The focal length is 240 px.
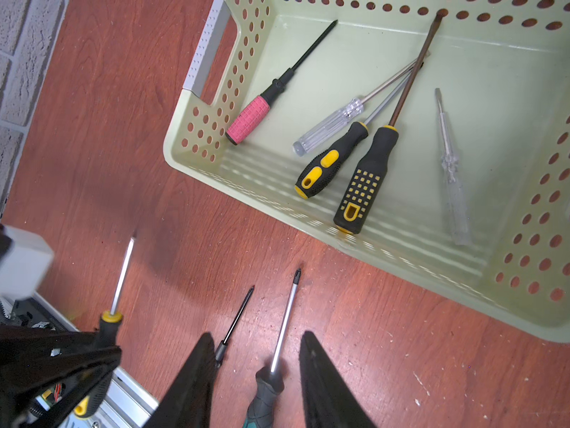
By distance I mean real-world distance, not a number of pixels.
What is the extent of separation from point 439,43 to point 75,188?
0.49 m

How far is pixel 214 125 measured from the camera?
0.819 ft

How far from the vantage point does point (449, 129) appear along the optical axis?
0.23 m

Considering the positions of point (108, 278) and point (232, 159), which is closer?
point (232, 159)

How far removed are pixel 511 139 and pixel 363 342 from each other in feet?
0.67

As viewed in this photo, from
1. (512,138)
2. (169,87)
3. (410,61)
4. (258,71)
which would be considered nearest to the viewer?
(512,138)

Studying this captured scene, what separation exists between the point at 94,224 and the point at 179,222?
151mm

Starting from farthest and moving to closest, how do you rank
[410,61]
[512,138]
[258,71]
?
1. [258,71]
2. [410,61]
3. [512,138]

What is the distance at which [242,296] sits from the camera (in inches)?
10.49

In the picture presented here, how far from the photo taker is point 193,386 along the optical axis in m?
0.07

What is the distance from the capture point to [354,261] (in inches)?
9.51

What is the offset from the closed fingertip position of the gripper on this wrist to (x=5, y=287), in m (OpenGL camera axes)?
(-0.145, 0.011, -0.022)

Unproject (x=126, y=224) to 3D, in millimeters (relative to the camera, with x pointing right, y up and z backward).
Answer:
(-221, -14, -313)

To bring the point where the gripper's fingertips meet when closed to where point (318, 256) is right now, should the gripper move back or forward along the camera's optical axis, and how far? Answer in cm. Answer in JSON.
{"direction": "forward", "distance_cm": 15.5}

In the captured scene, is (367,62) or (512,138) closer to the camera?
(512,138)

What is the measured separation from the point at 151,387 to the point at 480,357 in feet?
1.14

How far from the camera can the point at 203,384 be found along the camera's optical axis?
0.07m

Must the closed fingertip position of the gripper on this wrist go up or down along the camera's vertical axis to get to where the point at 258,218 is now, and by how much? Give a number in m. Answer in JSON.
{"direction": "up", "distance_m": 0.045}

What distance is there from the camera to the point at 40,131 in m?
0.37

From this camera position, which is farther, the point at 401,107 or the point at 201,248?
the point at 201,248

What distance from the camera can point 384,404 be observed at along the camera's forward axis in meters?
0.23

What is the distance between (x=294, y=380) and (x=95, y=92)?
1.524 ft

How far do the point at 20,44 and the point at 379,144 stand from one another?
0.68 m

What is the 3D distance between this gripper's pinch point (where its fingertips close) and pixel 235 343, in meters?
0.20

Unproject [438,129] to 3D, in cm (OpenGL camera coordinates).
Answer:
(13.6, 7.1, -23.0)

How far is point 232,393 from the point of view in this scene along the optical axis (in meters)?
0.26

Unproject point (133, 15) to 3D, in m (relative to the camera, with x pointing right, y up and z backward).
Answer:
(-0.229, 0.280, -0.337)
